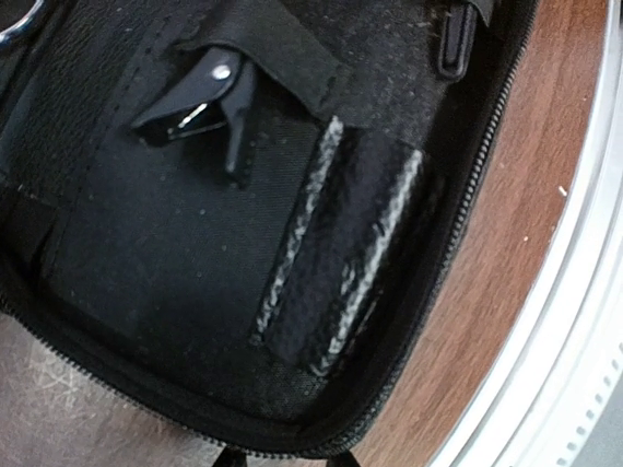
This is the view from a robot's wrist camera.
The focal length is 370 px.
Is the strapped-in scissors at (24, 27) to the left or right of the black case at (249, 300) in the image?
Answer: Left
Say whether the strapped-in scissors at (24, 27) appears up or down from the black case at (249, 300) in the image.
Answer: Up
